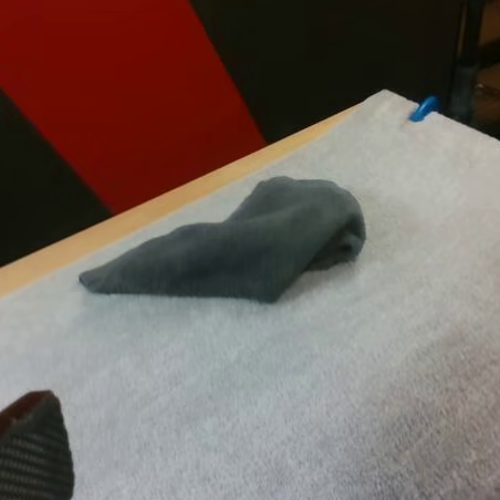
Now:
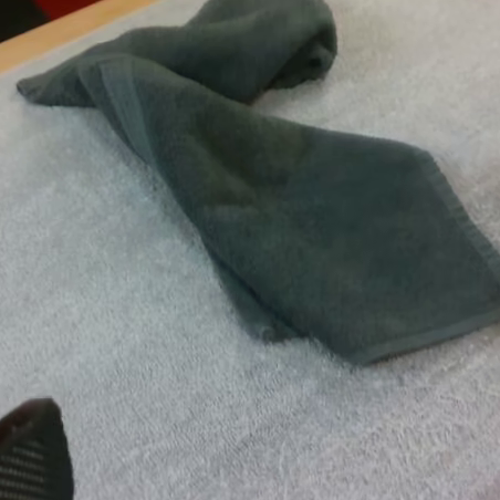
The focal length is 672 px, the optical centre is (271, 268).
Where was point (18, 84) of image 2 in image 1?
[80, 276]
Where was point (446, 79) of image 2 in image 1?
[469, 257]
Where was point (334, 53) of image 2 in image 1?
[363, 239]
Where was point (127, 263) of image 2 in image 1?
[176, 443]
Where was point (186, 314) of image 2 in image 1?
[232, 494]
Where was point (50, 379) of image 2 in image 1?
out of view
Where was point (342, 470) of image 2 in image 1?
out of view
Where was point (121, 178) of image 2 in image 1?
[170, 359]
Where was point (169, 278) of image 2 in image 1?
[215, 457]
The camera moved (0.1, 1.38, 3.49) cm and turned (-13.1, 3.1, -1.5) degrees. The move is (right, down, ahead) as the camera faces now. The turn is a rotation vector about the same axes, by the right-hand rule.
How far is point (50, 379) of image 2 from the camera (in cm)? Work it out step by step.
Match in image 1: out of view, so can't triangulate
Estimated depth ≈ 40.6 cm
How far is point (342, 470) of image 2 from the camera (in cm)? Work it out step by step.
Match in image 1: out of view, so can't triangulate
Estimated depth ≈ 38.4 cm
